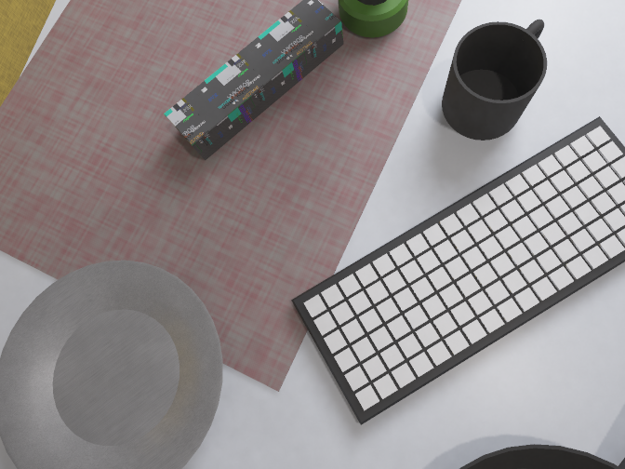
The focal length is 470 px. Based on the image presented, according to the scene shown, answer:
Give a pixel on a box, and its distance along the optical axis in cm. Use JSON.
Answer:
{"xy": [257, 76], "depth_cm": 48.8}

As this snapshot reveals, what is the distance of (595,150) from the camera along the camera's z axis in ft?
1.478

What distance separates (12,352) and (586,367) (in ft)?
1.783

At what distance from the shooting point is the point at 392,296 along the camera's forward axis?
1.456 feet

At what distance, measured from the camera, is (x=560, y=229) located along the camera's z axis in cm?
43.4

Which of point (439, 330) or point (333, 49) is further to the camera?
point (333, 49)

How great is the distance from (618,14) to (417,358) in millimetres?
431

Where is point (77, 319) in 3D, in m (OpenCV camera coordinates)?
(-0.233, 0.085, 0.487)

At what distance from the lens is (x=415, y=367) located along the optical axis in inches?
16.67

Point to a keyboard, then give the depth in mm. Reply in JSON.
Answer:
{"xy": [484, 267], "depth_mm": 436}

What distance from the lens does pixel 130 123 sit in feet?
1.771

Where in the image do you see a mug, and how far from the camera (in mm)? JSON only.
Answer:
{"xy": [493, 74], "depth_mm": 495}

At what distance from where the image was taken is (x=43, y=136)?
0.550 metres

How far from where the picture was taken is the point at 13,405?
466 mm

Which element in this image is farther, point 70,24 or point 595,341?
point 70,24

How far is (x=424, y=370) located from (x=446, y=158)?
0.704 feet

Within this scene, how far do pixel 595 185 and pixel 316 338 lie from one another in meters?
0.304

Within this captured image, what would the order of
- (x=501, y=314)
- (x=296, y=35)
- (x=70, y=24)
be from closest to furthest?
(x=501, y=314) < (x=296, y=35) < (x=70, y=24)

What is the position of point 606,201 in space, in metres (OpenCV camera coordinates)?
(0.280, -0.031, 0.435)

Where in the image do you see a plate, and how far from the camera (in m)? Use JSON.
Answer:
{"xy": [109, 372], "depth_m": 0.473}

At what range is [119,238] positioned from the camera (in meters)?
0.509
